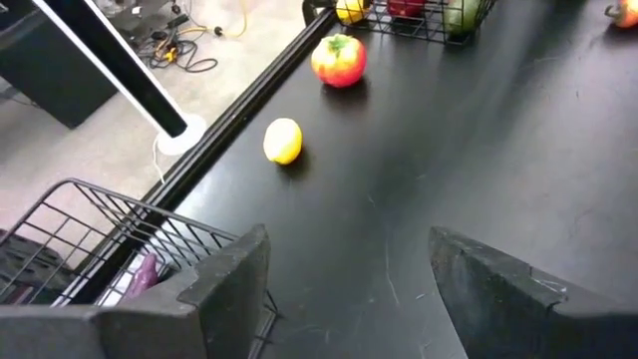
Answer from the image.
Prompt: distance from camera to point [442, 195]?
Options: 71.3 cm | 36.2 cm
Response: 36.2 cm

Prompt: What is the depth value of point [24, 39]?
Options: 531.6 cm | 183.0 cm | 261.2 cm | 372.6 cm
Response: 183.0 cm

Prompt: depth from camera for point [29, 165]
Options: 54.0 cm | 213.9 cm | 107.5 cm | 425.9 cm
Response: 213.9 cm

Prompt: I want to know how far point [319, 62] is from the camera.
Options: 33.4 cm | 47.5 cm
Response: 47.5 cm

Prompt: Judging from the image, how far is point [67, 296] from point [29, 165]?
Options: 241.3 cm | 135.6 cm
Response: 241.3 cm

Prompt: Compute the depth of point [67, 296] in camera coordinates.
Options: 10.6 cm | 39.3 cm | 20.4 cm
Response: 39.3 cm

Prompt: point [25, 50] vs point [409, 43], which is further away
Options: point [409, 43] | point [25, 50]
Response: point [25, 50]

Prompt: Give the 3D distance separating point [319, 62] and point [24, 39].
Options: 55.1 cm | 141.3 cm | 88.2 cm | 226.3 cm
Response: 226.3 cm

